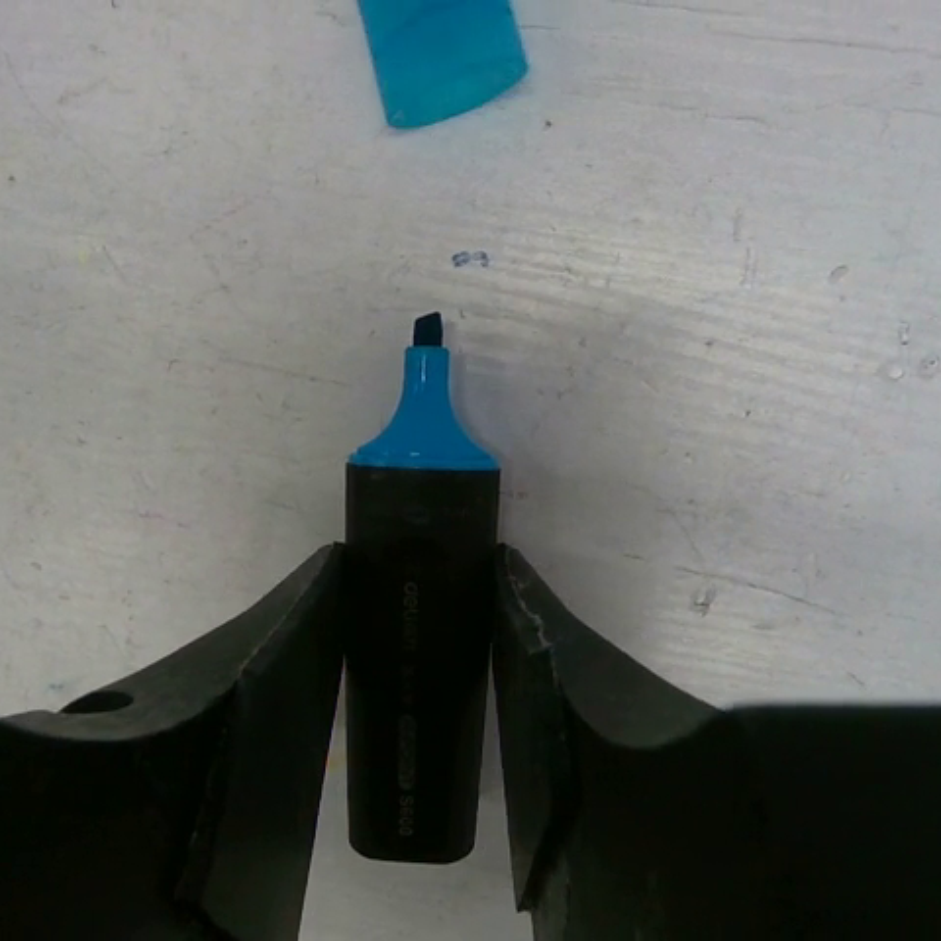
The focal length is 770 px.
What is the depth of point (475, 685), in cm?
14.0
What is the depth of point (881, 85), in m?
0.13
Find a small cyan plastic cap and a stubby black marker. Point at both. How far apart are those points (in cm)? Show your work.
Small cyan plastic cap: at (447, 57), depth ~ 13.1 cm
Stubby black marker: at (422, 485), depth ~ 13.1 cm
Gap in the image plane ~ 7.3 cm
Depth gap = 13.1 - 13.1 = 0.0 cm
Distance = sqrt(gap in the image plane**2 + depth gap**2) = sqrt(7.3**2 + 0.0**2) = 7.3 cm
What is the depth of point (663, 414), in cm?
14.2
